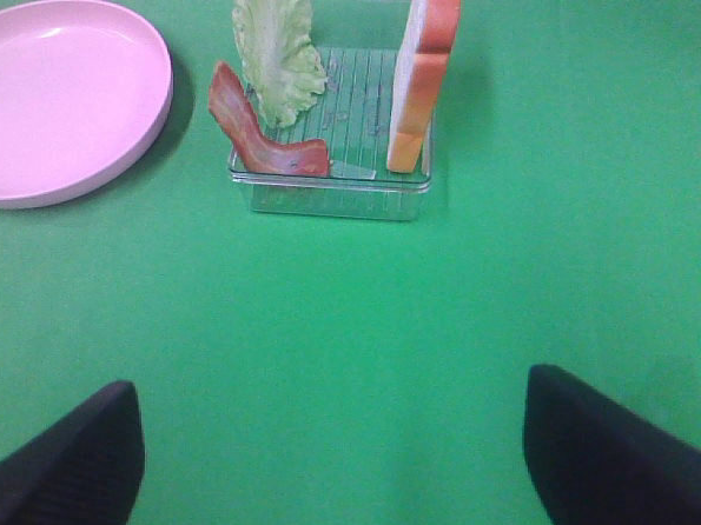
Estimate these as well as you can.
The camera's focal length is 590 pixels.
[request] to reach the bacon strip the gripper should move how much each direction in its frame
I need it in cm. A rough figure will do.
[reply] Left: 3 centimeters; up: 0 centimeters; forward: 28 centimeters
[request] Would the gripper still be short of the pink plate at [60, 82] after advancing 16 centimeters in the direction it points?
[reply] Yes
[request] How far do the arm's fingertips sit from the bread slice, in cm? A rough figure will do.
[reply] 24 centimeters
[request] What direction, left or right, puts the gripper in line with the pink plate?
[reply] Left
